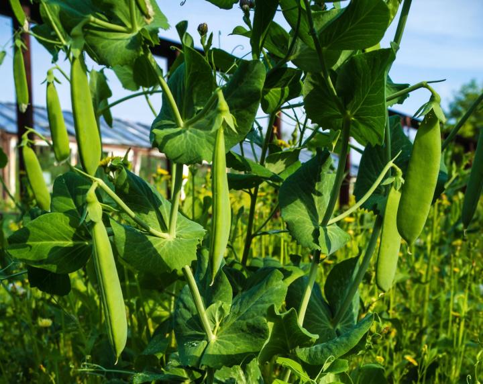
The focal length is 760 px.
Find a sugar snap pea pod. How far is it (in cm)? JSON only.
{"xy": [107, 278], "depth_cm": 36.7}
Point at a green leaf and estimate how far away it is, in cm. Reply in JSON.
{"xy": [203, 129], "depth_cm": 41.4}
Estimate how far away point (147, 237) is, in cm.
42.4
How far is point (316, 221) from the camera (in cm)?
47.5
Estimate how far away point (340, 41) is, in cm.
41.3
